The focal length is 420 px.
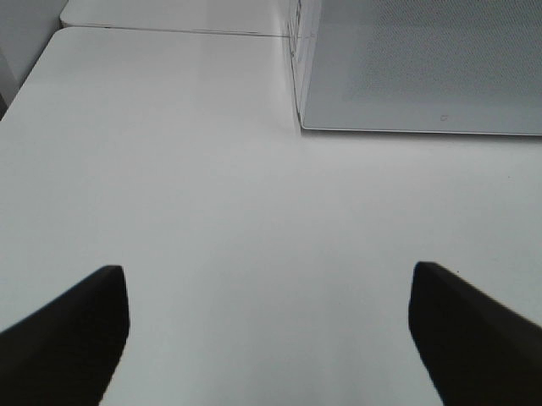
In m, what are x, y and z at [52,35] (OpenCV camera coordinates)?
(-0.336, -0.232, 0.656)

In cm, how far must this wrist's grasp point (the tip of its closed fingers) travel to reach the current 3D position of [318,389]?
23.7

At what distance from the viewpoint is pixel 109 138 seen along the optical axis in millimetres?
496

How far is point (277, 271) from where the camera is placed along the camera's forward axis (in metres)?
0.39

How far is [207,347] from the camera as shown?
13.17 inches

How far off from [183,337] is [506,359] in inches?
11.85

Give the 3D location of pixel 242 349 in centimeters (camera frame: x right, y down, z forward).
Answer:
(-2.1, 13.2, 33.5)

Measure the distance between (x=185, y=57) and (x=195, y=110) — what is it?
12.5 cm

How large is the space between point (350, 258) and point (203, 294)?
0.467ft

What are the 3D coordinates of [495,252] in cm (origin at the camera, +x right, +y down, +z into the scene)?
(22.0, 6.6, 41.1)

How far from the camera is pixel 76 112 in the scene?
525 millimetres

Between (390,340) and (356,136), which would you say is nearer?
(390,340)

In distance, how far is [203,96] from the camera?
0.56 m

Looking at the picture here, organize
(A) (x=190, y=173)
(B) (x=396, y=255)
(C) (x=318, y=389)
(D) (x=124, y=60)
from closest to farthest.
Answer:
1. (C) (x=318, y=389)
2. (B) (x=396, y=255)
3. (A) (x=190, y=173)
4. (D) (x=124, y=60)

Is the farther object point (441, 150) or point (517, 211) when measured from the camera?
point (441, 150)

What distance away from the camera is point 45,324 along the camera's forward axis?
0.290ft

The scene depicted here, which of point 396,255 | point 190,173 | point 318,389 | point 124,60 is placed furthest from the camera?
point 124,60

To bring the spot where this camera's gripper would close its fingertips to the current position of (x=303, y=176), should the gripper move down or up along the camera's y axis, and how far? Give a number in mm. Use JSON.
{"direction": "up", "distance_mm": 41}

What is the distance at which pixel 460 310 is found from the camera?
0.10m

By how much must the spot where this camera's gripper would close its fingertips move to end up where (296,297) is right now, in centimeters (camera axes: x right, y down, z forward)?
(2.4, 6.8, 25.0)

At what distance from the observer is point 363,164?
0.48m

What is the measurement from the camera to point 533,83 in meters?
0.45

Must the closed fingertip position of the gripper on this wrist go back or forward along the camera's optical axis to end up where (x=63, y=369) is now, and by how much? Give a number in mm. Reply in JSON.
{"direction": "back", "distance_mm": 42}

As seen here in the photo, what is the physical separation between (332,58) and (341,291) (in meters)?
0.23

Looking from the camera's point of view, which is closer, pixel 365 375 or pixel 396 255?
pixel 365 375

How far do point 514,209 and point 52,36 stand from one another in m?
0.67

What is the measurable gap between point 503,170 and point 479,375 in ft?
1.54
